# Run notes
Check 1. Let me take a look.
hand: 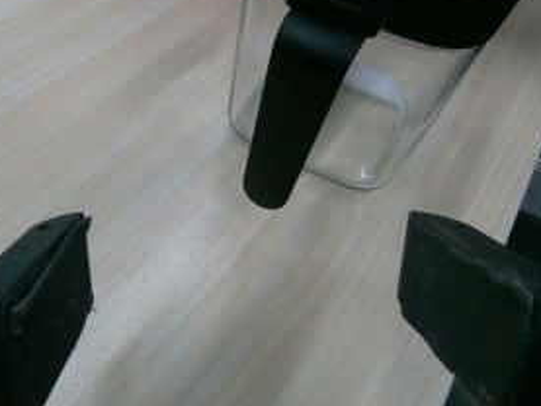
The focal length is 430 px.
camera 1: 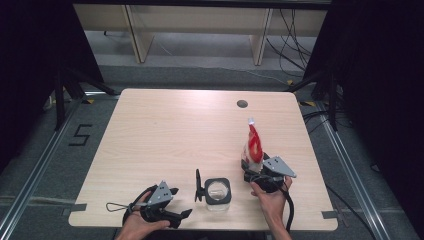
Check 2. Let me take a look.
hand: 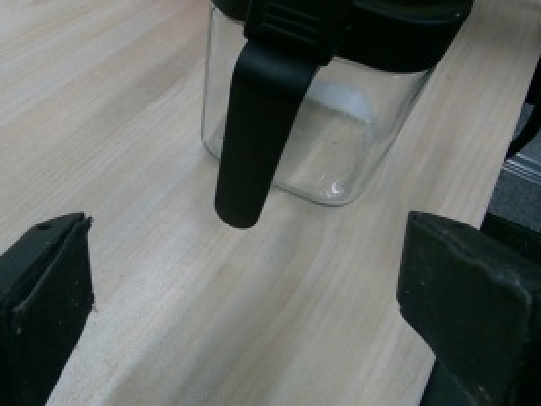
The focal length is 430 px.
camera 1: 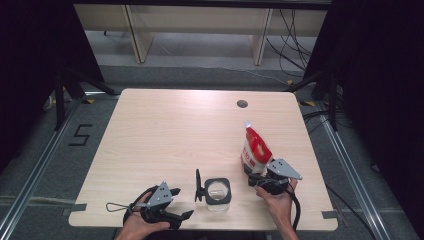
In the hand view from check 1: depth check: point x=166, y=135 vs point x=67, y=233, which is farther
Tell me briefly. Between point x=166, y=135 and point x=67, y=233, the more distant from the lens is point x=166, y=135.
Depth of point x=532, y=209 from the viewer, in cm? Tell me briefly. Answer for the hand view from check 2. Seen from the camera, point x=532, y=209 lies at a depth of 101.8 centimeters.
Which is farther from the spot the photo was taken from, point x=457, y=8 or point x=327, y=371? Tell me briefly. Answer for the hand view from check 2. Between point x=457, y=8 and point x=327, y=371, the object deeper in the scene is point x=327, y=371.
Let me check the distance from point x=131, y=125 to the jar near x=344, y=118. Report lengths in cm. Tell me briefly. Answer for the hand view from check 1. The distance from point x=131, y=125 to the jar near x=344, y=118 is 8.7 centimeters.
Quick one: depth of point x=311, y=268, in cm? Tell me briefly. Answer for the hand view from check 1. Point x=311, y=268 lies at roughly 15.1 centimeters from the camera.
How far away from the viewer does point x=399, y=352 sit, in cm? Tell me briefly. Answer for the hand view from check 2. The camera is separated from point x=399, y=352 by 14.7 centimeters.
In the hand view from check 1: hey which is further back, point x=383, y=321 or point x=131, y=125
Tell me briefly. Given point x=383, y=321 and point x=131, y=125, the farther one from the lens is point x=131, y=125.
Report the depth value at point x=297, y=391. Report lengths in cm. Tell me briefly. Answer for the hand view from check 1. Relative to the camera, point x=297, y=391 sits at a depth of 12.7 centimeters.
